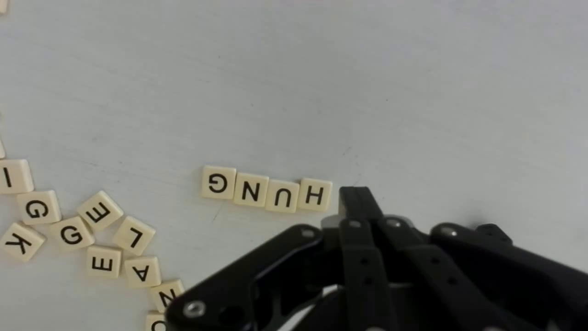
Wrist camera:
narrower than 2 inches, one of the loose tiles? (Y/N)
Answer:
Y.
